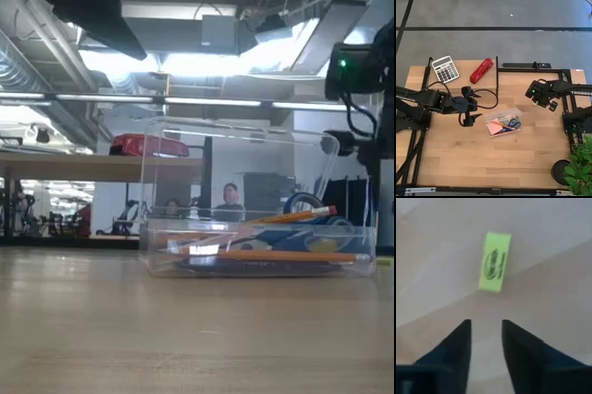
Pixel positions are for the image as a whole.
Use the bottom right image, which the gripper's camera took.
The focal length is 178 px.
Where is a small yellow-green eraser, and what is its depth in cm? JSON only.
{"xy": [494, 261], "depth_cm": 16.3}
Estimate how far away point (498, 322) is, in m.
0.181
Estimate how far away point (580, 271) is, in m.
0.153
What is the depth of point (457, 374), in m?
0.054
